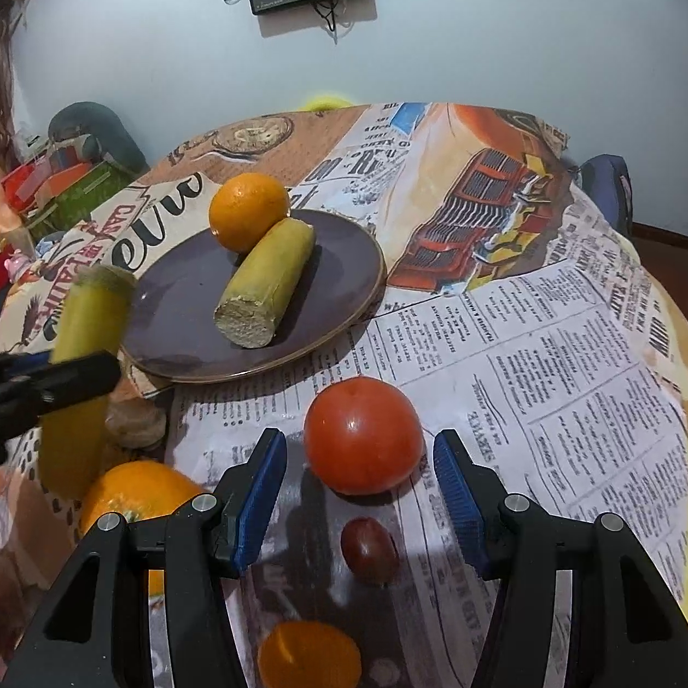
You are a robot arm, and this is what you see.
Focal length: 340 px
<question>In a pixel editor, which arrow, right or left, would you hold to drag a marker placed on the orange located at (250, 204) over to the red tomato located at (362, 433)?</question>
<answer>Right.</answer>
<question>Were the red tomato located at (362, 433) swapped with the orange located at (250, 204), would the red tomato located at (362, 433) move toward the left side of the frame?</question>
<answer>Yes.</answer>
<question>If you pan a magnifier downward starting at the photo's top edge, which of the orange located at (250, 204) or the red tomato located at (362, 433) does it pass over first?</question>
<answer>The orange.</answer>
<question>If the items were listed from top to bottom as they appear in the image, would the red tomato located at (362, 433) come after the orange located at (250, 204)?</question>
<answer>Yes.</answer>
